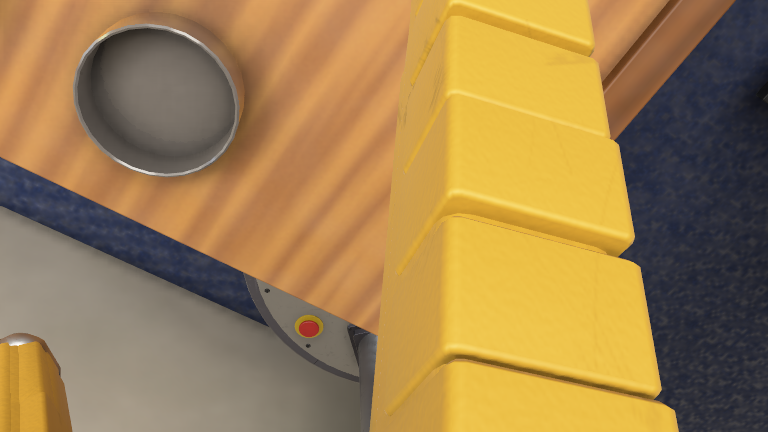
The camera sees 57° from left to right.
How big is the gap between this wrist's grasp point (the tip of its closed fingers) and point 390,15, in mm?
316

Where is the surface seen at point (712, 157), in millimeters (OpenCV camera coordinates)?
(620, -110, 1332)

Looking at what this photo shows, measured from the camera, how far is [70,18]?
0.416 m

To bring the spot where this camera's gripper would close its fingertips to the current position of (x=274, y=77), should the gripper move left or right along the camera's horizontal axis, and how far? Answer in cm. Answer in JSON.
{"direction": "left", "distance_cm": 6.0}

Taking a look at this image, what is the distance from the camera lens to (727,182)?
4.465 feet

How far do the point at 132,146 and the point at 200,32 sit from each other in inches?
3.68

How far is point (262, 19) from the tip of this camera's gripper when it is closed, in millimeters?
318

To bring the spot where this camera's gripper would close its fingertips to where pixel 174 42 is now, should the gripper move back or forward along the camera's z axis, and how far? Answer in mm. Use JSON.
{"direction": "forward", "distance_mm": 283}

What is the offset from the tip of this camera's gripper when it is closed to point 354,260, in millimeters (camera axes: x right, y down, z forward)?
(-13, 17, 373)

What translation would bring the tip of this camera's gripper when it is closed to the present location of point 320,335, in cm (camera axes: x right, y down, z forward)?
(-9.8, 18.5, 104.2)

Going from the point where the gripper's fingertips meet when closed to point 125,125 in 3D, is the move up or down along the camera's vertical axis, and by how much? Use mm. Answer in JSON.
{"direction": "up", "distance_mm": 72}

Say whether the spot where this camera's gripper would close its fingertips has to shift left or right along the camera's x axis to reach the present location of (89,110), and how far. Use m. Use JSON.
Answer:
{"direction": "left", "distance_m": 0.171}

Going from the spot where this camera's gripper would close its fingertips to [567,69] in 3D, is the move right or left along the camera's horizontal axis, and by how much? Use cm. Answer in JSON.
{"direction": "right", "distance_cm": 2.7}

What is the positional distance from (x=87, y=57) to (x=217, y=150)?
0.297 ft

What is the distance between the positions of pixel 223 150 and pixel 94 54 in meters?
0.094

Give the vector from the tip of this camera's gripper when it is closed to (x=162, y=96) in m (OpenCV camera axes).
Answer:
(-0.130, -0.090, 0.300)

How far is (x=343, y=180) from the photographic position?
0.480 meters

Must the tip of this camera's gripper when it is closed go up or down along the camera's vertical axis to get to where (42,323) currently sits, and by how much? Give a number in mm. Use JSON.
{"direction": "down", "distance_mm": 160}

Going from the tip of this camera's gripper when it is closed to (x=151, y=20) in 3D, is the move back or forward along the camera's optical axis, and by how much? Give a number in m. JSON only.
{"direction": "forward", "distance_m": 0.258}

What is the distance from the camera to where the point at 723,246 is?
143.6cm
